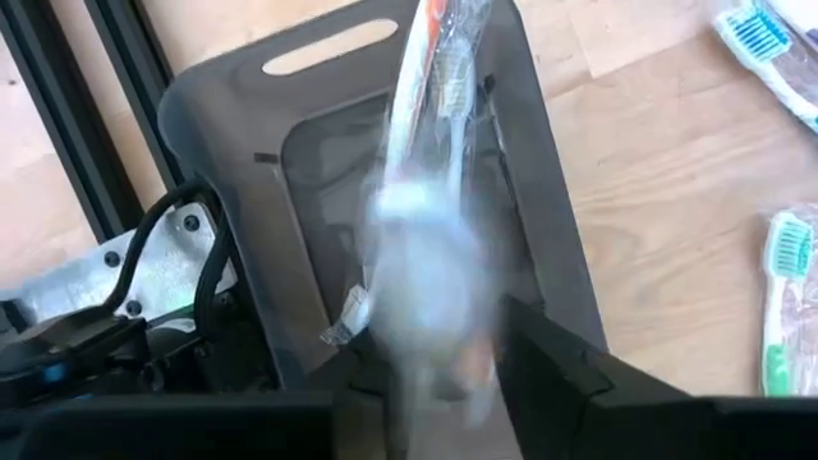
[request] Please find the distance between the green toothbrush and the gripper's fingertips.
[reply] The green toothbrush is 0.195 m away.
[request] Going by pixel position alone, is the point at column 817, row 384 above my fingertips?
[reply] No.
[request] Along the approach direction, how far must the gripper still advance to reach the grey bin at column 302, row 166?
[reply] That'd be 0.133 m.
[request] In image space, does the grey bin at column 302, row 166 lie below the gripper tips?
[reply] No.
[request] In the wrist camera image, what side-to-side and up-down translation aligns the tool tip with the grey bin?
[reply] Translate 0.072 m to the left and 0.012 m up.
